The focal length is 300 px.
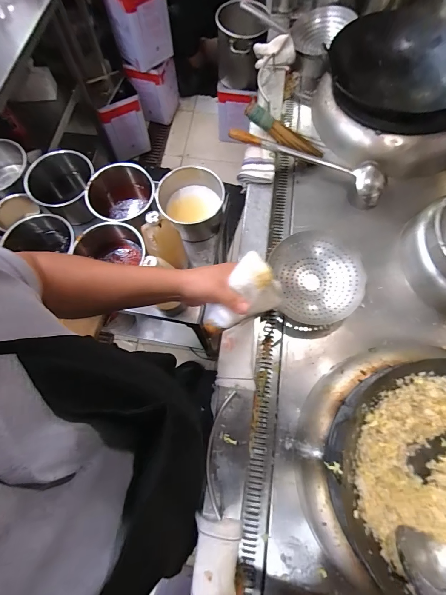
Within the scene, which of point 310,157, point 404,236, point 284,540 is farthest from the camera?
point 310,157

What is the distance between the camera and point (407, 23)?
3.341ft

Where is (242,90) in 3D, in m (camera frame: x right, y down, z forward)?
(0.112, -1.172, 1.677)

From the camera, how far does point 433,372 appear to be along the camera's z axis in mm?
614

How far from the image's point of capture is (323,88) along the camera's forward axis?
3.389ft

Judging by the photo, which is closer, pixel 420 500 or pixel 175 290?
pixel 175 290

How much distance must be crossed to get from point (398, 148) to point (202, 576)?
1.217m

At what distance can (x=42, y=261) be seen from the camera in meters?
0.432

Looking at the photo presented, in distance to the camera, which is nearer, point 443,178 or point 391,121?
point 391,121

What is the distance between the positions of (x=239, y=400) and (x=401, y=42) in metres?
1.245

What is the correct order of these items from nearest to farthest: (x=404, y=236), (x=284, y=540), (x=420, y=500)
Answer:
(x=420, y=500)
(x=284, y=540)
(x=404, y=236)

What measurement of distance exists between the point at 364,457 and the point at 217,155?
6.316 feet

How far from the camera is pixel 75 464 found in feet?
0.765

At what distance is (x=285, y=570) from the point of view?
66.5 centimetres

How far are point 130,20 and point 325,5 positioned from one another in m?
0.918

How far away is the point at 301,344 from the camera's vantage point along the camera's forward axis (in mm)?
827

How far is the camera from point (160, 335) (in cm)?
134.8

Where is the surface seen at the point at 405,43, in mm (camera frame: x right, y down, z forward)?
(606, -844, 979)

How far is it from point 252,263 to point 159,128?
6.539ft

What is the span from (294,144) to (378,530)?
39.66 inches

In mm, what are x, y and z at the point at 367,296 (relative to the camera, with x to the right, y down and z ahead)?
(410, -5, 852)

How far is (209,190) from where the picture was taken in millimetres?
849

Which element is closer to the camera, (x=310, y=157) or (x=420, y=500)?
(x=420, y=500)
